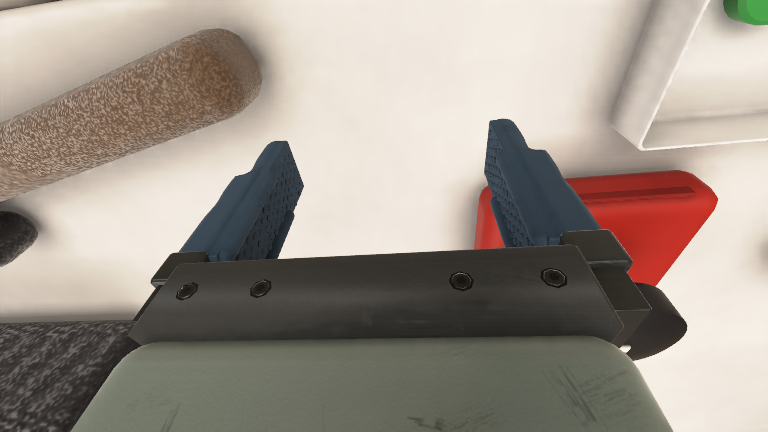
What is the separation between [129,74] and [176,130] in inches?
1.76

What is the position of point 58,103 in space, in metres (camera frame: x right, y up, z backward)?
(-0.254, 0.088, -0.236)

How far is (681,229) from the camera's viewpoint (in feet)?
0.993

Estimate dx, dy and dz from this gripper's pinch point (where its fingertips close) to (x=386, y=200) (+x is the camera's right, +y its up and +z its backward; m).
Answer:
(0.001, -0.011, -0.221)

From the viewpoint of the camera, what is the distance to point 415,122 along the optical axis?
0.304m

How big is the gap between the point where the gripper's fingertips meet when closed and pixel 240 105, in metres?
0.153

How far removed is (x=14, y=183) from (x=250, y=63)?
255 mm

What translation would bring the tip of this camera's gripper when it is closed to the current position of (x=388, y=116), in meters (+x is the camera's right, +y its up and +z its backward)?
(0.003, 0.069, -0.151)

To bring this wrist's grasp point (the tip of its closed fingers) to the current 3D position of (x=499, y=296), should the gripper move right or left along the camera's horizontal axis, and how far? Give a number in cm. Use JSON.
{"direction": "right", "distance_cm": 2.0}

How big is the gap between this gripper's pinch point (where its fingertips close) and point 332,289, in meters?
0.099

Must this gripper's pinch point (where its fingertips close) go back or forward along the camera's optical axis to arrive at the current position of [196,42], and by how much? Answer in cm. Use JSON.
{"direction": "forward", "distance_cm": 5.8}

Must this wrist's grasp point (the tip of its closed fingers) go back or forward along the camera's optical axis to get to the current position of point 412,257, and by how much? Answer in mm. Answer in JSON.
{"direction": "back", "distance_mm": 83}

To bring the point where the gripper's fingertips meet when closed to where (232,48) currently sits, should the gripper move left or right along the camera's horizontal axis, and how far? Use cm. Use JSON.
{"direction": "left", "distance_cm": 11.6}

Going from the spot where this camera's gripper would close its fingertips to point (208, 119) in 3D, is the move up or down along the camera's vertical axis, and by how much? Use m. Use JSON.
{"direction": "up", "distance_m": 0.045}

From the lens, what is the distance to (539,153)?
0.109m

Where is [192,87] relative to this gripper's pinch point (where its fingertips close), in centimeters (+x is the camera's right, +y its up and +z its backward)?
(-13.6, 6.0, -6.1)

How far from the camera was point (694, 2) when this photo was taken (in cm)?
19.8

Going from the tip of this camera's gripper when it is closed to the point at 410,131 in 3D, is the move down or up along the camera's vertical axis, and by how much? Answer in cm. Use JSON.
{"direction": "up", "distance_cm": 5.7}

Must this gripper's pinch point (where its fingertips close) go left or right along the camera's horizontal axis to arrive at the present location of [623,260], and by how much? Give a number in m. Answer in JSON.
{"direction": "right", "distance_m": 0.054}
